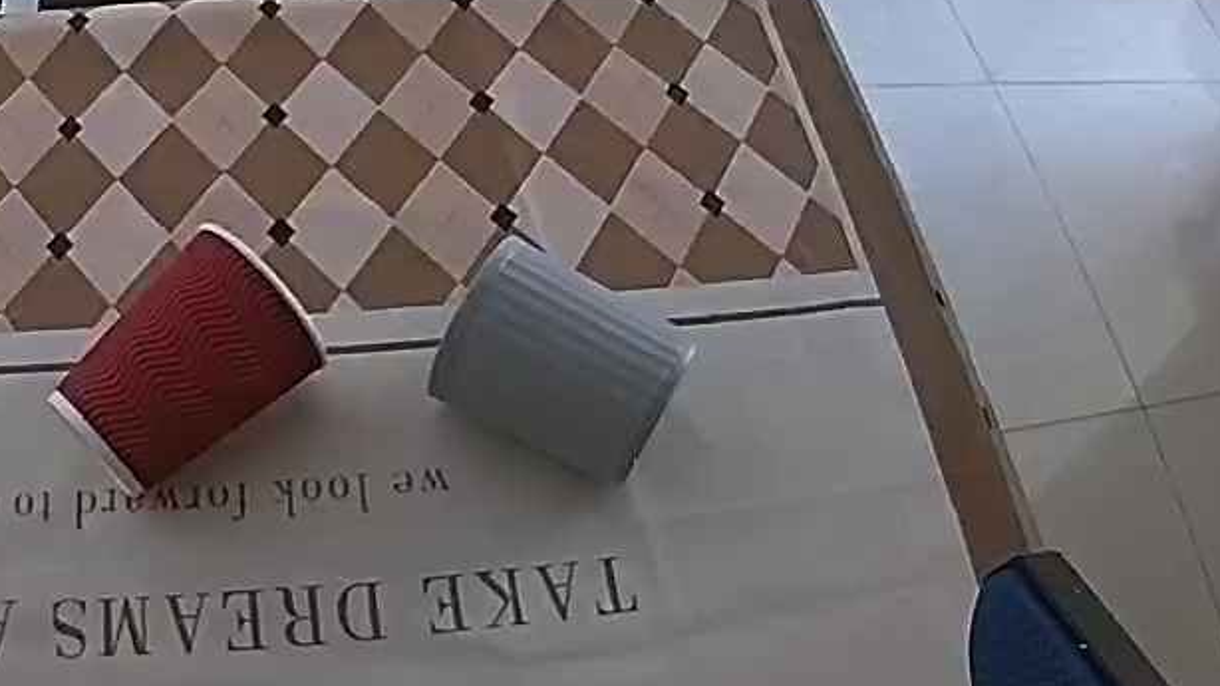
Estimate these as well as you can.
Query: Suppose the red cup @ (207, 344) gets bumped rightward in the photo. Does that move it toward the centre?
A. no
B. yes
Result: B. yes
Query: Quick one: tapping the grey cup @ (549, 362) to move it farther from the red cup @ (207, 344). left or right side, as seen in the image?
A. left
B. right
Result: A. left
